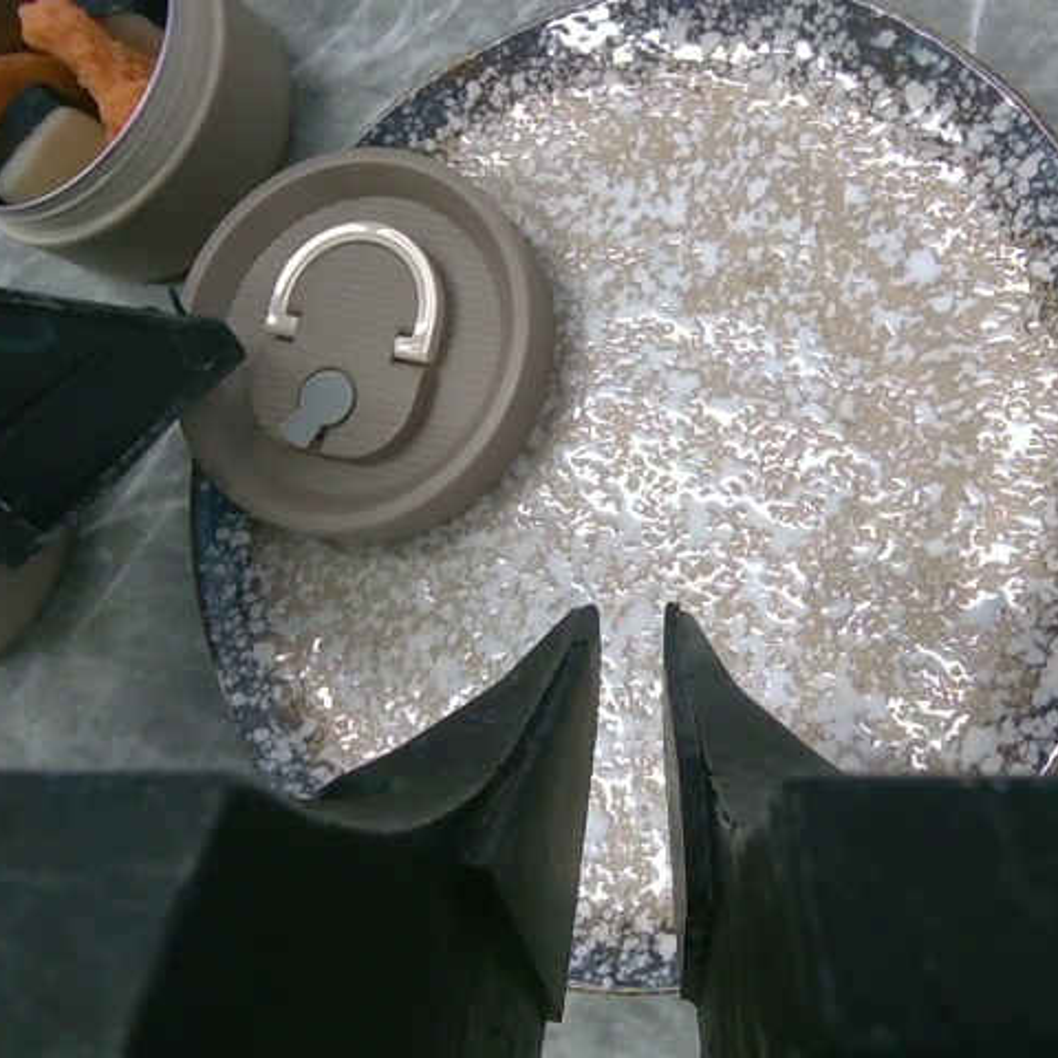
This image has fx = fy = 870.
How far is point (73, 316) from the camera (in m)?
0.213
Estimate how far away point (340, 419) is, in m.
0.246
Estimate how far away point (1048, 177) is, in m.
0.209
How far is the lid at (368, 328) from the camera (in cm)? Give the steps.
Physical span: about 11.6 cm
Edge pixels: (365, 539), (372, 149)
Span in pixels = sqrt((372 - 365)^2 + (539 - 149)^2) = 390 px
Depth = focal length * physical span / span in pixels = 870 * 11.6 / 390 = 25.9 cm
